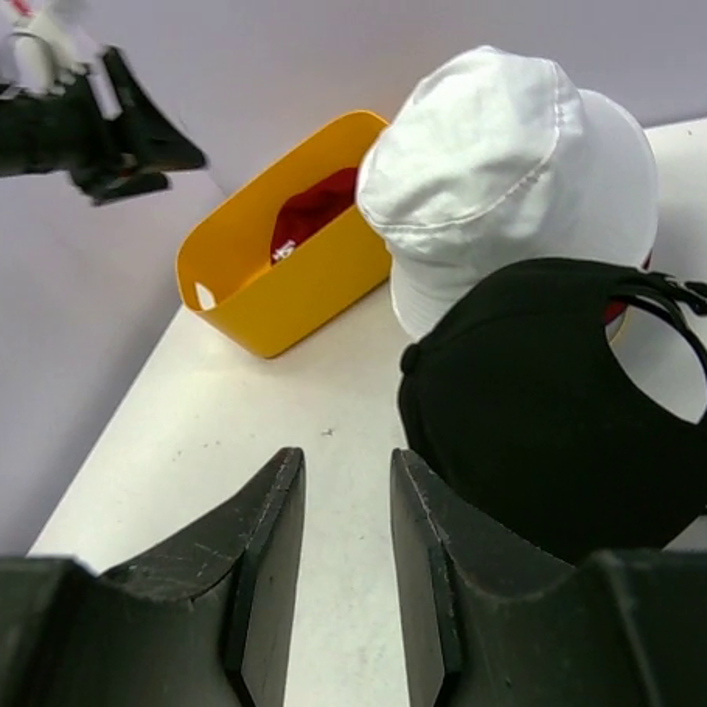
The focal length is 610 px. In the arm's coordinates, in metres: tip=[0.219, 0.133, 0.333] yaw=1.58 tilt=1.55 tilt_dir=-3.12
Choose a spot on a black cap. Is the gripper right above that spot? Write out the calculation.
Black cap: at (553, 404)
Spot straight below the gripper: (631, 697)
Gap right in the picture ≈ 0.034 m (as if seen from straight overhead; perspective puts the point's pixel left of the landing spot)
Gap up in the picture ≈ 0.070 m
Picture right, in the arm's axes = (cos(yaw), sin(yaw)) = (cos(1.58), sin(1.58)) = (-0.009, 1.000)
Picture up, in the arm's axes = (-sin(yaw), cos(yaw)) = (-1.000, -0.009)
Move = gap right × picture right + gap up × picture up = 0.034 × (-0.009, 1.000) + 0.070 × (-1.000, -0.009) = (-0.070, 0.033) m
New position = tip + move = (0.219, 0.133) + (-0.070, 0.033) = (0.149, 0.166) m
Distance to move = √((-0.070)² + 0.033²) = 0.077 m
Lined up (within 0.02 m)? 0.077 ≥ 0.02, so no
